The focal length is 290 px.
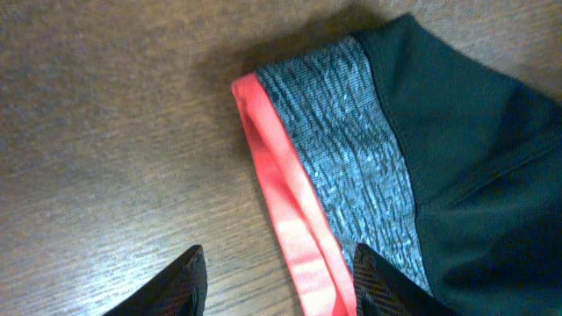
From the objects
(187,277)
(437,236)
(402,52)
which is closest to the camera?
(187,277)

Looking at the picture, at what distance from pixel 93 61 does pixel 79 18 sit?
14mm

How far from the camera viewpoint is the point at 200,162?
0.121m

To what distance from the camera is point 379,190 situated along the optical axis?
4.42 inches

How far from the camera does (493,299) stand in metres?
0.135

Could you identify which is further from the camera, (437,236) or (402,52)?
(437,236)

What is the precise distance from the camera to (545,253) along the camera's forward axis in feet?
0.437

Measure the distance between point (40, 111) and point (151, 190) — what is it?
0.049 metres

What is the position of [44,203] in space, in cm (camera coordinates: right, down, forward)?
(-9.8, 1.8, 11.6)

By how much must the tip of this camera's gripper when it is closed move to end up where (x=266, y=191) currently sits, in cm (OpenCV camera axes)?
(-0.6, -2.0, 2.7)

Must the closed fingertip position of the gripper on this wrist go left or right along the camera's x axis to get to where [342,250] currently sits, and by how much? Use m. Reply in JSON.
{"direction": "right", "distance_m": 0.027}

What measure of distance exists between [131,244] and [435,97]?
0.471 feet

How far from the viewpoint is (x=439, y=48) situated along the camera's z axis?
111mm

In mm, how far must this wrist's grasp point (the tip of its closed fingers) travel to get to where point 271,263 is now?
49

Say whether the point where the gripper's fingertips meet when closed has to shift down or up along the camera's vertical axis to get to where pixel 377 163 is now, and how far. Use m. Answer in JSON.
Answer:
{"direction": "up", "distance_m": 0.032}

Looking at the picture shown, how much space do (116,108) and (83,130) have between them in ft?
0.051

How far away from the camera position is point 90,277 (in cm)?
12.8

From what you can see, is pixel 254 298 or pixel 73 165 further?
pixel 254 298

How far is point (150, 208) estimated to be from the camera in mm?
123

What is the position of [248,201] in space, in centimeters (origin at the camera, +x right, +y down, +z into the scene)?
(-1.5, 1.9, 12.9)

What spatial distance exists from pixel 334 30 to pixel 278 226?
0.085 m

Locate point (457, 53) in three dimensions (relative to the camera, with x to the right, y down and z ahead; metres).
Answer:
(0.071, -0.042, 0.114)

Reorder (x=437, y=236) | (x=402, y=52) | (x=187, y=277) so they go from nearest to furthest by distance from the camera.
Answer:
(x=187, y=277)
(x=402, y=52)
(x=437, y=236)

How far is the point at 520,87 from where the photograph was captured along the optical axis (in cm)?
12.3

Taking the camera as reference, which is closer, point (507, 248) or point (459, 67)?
point (459, 67)

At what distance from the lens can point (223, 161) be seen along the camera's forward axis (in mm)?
122

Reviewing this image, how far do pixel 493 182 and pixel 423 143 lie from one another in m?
0.042
